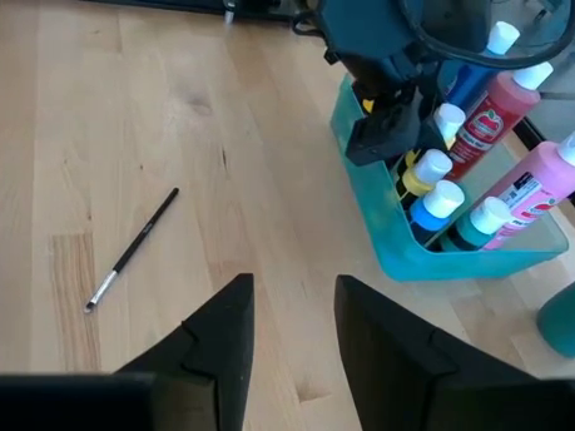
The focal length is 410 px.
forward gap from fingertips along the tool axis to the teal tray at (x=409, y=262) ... 244 millimetres
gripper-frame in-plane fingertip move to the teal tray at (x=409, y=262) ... right by 126 millimetres and down by 111 millimetres
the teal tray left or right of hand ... right
